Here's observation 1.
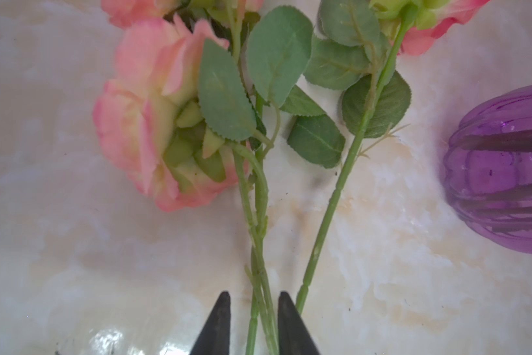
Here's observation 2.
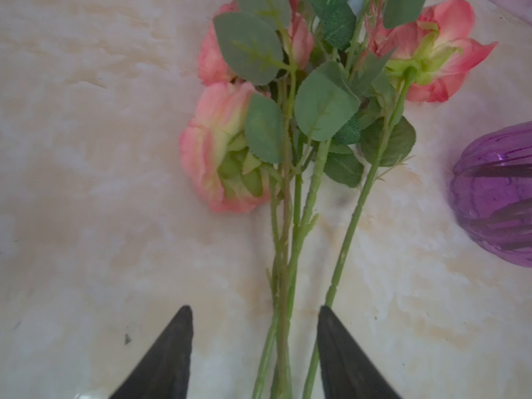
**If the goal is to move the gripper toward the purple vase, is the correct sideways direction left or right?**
Right.

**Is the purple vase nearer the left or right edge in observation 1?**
Right.

